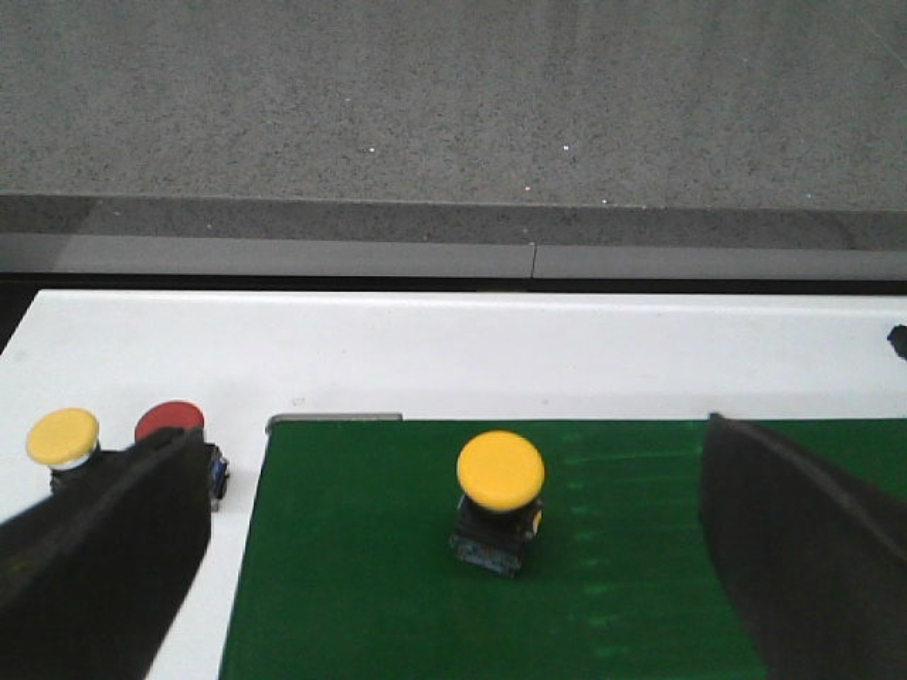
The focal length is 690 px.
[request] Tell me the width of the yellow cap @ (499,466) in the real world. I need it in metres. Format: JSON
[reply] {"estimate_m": 0.039}
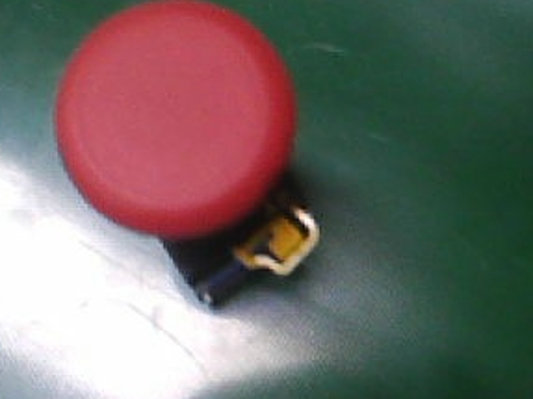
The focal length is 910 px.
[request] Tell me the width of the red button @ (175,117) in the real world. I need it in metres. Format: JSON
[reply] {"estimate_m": 0.038}
